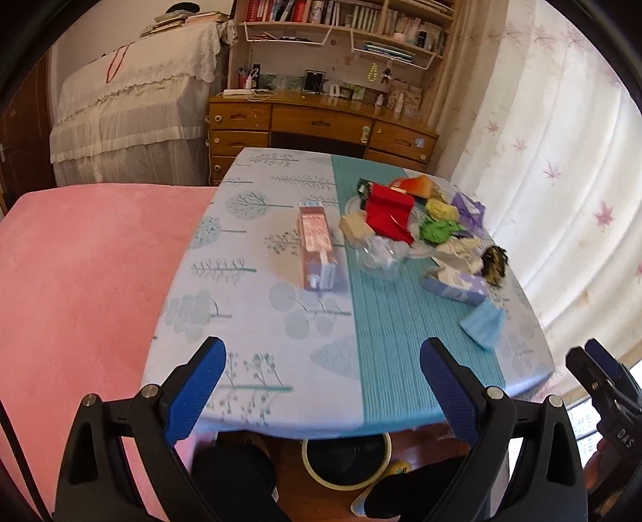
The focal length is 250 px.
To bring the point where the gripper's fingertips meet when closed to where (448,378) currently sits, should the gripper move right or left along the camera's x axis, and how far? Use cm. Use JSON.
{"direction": "right", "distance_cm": 4.9}

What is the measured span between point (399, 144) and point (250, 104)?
26.64 inches

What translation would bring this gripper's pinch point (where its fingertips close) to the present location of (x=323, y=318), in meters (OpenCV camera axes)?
(0.004, 0.016, 0.144)

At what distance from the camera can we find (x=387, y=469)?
60.1 centimetres

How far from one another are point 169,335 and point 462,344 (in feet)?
1.150

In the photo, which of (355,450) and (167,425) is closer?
(167,425)

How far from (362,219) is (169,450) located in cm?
37.3

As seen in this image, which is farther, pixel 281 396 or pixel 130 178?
pixel 130 178

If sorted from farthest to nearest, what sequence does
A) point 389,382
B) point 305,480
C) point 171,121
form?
point 171,121, point 305,480, point 389,382

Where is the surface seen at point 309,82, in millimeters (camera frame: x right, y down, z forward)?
(-60, -1042, 1080)

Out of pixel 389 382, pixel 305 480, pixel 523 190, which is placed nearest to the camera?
pixel 389 382

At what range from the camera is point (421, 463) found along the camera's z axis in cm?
63.0

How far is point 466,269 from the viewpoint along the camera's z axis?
343mm

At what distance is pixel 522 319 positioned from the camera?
327 mm

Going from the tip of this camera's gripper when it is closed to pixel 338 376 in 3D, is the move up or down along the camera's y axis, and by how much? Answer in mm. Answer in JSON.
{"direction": "down", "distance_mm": 68}

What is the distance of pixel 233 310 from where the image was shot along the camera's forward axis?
26.1cm

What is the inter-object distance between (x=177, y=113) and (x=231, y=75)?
1.052 ft

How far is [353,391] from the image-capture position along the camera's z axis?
0.732ft

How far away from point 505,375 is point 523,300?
19.3cm

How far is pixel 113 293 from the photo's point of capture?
0.359 m

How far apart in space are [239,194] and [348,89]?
115.3 cm

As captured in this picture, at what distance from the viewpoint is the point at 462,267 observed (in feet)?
1.131

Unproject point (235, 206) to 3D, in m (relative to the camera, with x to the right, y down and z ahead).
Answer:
(-0.139, -0.109, 0.387)

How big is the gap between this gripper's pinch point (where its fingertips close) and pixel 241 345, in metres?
0.138

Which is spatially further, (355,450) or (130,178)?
(130,178)

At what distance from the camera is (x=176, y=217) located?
518mm

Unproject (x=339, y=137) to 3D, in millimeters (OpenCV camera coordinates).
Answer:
(83, -587, 971)
